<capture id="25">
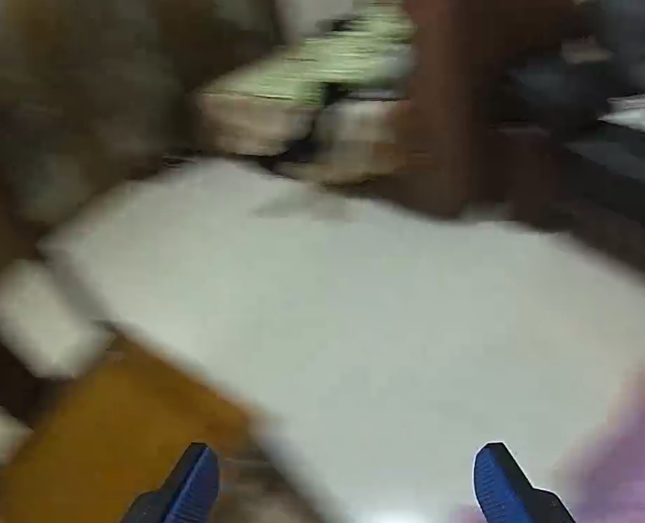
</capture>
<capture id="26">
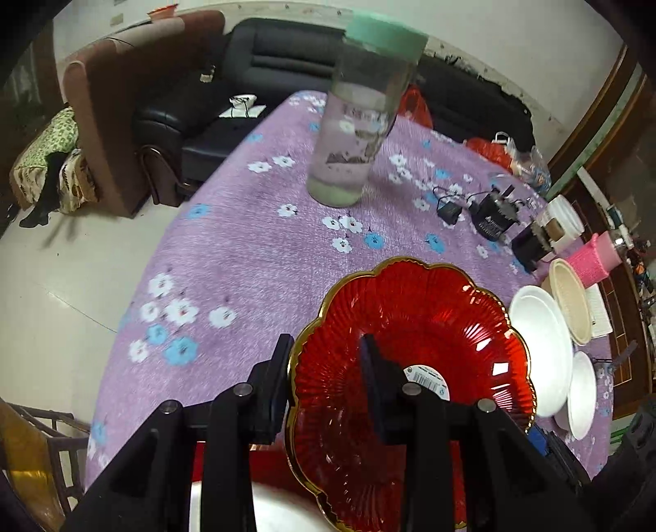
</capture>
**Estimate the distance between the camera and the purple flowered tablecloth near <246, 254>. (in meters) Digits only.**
0.22

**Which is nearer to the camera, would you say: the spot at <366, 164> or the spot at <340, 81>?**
spot at <340, 81>

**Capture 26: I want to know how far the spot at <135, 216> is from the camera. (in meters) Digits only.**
1.02

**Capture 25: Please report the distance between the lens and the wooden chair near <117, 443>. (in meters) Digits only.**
0.54

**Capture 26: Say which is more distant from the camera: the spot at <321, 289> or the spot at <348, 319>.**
spot at <321, 289>

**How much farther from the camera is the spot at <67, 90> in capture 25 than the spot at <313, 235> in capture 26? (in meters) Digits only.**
1.82

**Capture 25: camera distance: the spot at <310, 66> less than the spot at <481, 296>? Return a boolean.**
False

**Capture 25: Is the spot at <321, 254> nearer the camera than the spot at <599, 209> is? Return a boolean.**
False

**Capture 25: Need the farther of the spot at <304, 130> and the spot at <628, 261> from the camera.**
spot at <304, 130>

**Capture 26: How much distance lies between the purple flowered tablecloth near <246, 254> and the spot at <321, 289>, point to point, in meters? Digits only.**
0.07

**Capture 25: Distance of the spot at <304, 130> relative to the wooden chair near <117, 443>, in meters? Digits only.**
1.32

